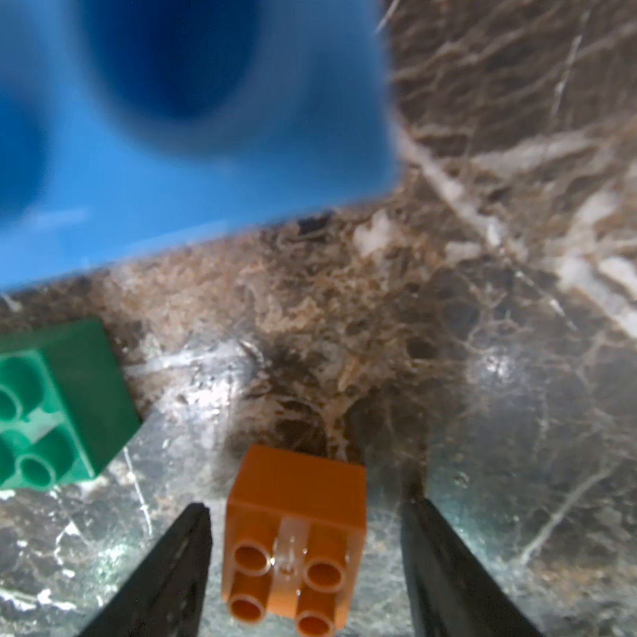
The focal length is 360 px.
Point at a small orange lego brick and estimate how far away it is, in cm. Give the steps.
Location: (297, 498)
Opposite edges: (225, 529), (361, 557)
Size in pixels = √((361 − 225)² + (557 − 529)²) = 139 px
Physical size ≈ 3.1 cm
Distance = focal length × physical size / size in pixels = 360 × 3.1 / 139 = 8.0 cm
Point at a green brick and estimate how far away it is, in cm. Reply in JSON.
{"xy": [7, 412], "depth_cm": 7.6}
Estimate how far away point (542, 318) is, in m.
0.077
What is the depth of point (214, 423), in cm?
9.7
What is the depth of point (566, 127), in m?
0.066
